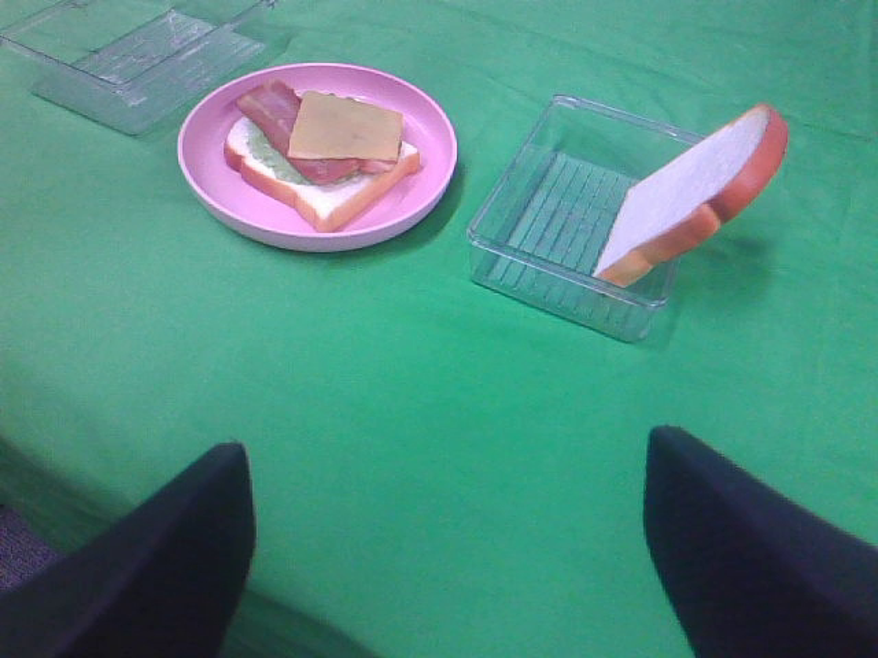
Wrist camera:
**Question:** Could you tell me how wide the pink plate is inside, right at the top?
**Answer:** approx. 199mm

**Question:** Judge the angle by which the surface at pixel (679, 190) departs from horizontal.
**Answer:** approx. 62°

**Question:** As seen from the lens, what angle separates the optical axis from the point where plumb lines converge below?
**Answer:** approx. 39°

